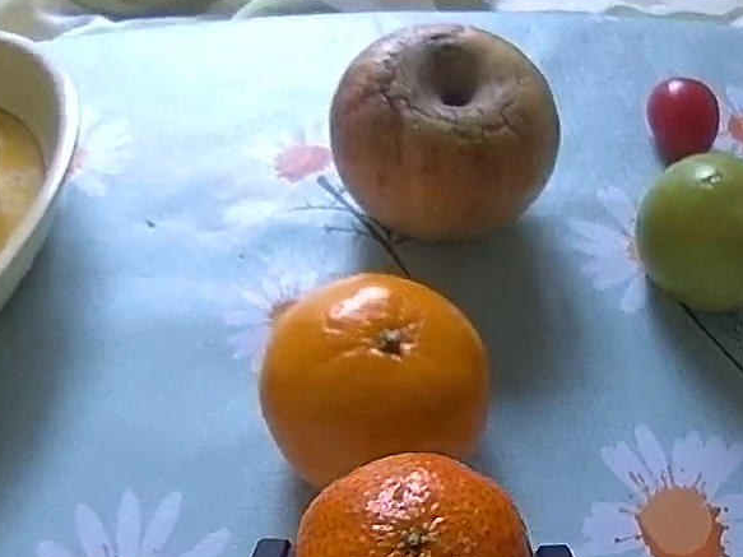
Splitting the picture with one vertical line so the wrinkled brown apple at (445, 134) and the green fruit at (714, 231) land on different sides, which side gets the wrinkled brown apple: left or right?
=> Left
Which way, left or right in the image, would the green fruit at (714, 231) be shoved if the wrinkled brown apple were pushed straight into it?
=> Right
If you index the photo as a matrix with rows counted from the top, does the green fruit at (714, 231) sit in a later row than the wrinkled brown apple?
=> Yes
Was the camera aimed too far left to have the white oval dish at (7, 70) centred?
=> No
